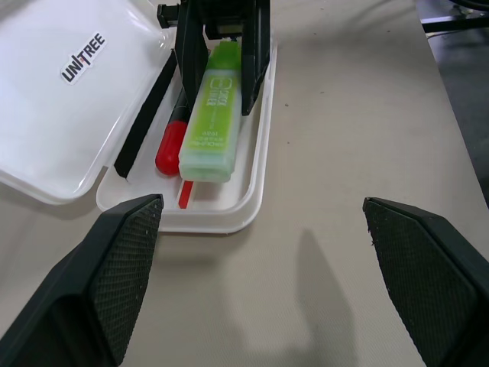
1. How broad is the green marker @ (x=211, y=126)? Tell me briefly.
Measured across, the green marker @ (x=211, y=126) comes to 0.025m.
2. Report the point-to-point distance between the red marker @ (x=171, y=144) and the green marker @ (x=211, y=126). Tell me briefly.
The 3D distance between the red marker @ (x=171, y=144) and the green marker @ (x=211, y=126) comes to 0.033m.
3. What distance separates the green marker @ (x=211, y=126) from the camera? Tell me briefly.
The green marker @ (x=211, y=126) sits 0.149m from the camera.
